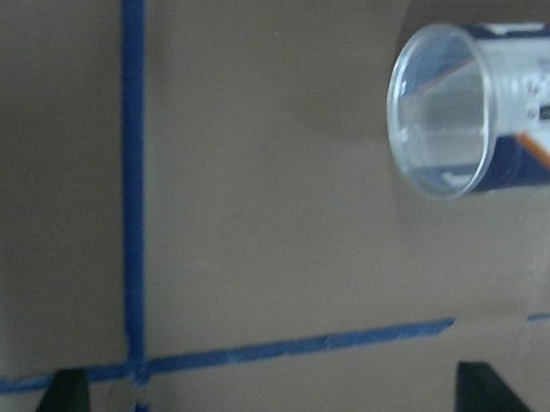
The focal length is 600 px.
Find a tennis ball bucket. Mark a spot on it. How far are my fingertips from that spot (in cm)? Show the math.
Where the fingertips would meet: pixel (267, 380), depth ≈ 16.0 cm
Tennis ball bucket: pixel (518, 104), depth ≈ 24.0 cm
Ahead = object depth - fingertip depth = 24.0 - 16.0 = 8.0 cm
Right of the fingertips ≈ 10.7 cm
Down from the fingertips ≈ -8.2 cm
Straight-line distance = √(ahead² + right² + down²) = √(8.0² + 10.7² + (-8.2)²) = 15.7 cm
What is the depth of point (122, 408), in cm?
31.4
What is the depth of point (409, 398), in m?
0.364
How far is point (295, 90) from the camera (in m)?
0.285
